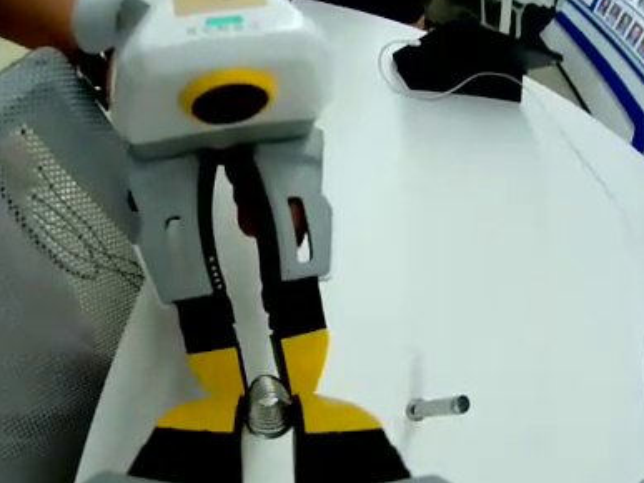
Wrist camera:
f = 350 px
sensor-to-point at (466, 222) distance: 31.8 centimetres
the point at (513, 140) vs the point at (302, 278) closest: the point at (302, 278)
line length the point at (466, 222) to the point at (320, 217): 22.3 centimetres
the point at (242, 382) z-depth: 13.2 centimetres
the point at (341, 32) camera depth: 45.7 centimetres
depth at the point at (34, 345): 17.9 centimetres
